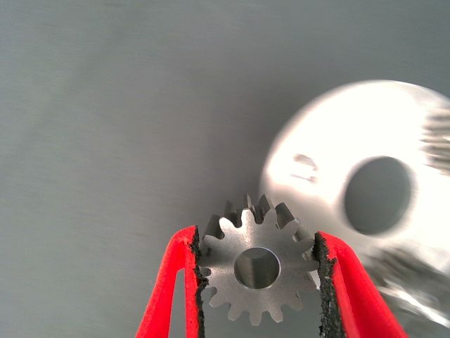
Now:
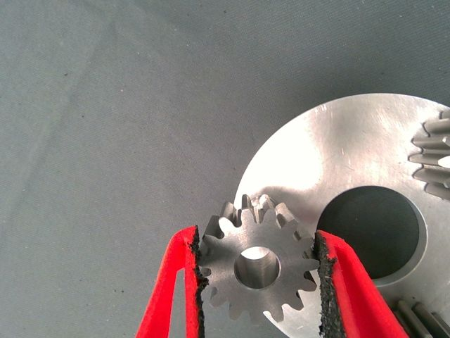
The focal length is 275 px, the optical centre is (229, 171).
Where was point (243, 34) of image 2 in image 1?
[299, 10]
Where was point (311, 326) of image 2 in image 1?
hidden
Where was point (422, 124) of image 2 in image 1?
[427, 114]
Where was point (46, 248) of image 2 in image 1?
[56, 189]
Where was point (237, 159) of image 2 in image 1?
[275, 122]
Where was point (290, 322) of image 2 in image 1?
hidden
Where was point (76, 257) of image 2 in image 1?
[93, 201]
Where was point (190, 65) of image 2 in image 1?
[247, 27]
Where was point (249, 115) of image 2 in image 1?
[293, 84]
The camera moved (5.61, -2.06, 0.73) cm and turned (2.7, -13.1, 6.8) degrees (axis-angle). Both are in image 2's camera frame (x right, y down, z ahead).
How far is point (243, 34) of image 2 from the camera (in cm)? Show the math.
Match in image 1: (299, 10)
Lens distortion: small
With the camera's turn undone = (299, 10) rotated by (-2.7, 13.1, -6.8) degrees = (347, 4)
Parallax in x = 347 − 243 = 104 px
Pixels from centre = 347 − 229 = 118 px
Depth = (focal length × move right − pixels from centre × move ahead) / parallax = (275 × 5.61 − 118 × 0.73) / 104 = (1542.75 − 86.14) / 104 = 1456.61 / 104 = 14.0 cm
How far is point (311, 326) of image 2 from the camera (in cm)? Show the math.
Match in image 1: hidden, so can't triangulate
Estimated depth ≈ 14.1 cm
